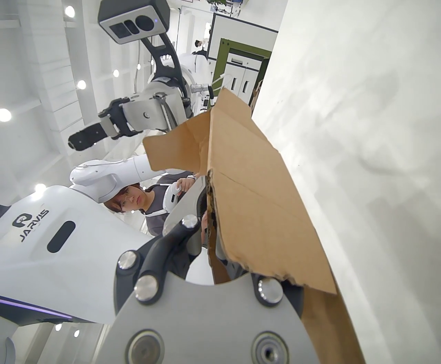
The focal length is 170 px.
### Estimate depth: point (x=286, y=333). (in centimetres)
4.5 cm, roughly.

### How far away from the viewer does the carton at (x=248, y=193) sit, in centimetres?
I'd say 8.5 cm.

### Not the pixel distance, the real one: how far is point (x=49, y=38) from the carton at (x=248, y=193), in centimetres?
The distance is about 573.8 cm.

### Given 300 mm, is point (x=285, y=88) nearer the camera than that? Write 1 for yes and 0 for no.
0

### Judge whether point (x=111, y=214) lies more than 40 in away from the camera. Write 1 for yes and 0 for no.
0

